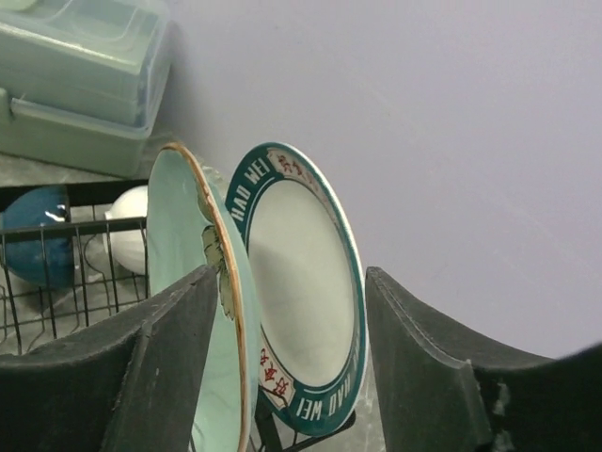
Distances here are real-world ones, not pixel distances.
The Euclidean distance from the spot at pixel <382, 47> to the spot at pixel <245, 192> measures 11 in.
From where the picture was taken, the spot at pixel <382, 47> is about 19 in away.
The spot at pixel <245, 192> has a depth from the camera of 13 in.
